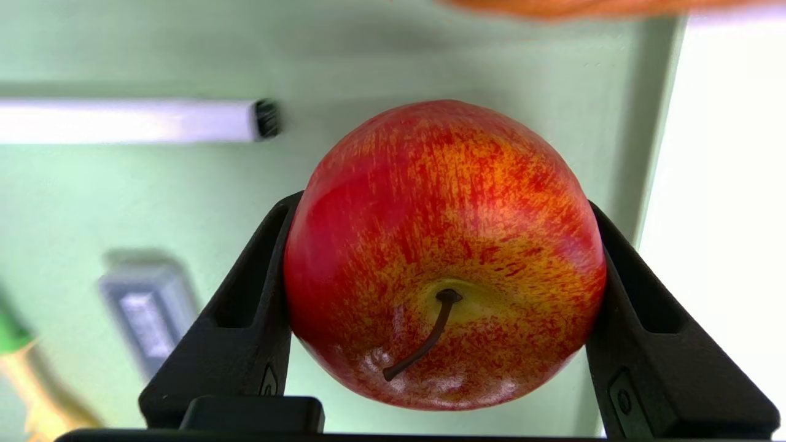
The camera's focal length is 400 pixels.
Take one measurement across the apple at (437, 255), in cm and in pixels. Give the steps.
Real span ≈ 6.7 cm
Edges: (296, 211), (598, 307)
Apparent span = √((598 - 296)² + (307 - 211)²) = 317 px
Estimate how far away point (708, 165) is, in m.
0.140
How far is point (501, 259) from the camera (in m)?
0.074
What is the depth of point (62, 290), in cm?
19.8
